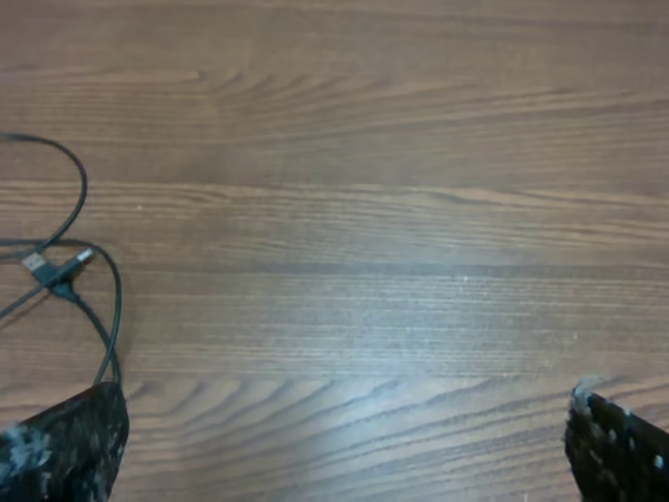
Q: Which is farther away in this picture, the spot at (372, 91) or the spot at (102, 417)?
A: The spot at (372, 91)
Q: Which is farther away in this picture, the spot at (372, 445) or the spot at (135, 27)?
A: The spot at (135, 27)
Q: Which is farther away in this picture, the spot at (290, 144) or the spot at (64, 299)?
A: The spot at (290, 144)
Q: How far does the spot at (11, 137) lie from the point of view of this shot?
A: Approximately 0.396 metres
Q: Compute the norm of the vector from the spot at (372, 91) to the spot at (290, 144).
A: Approximately 0.099 metres
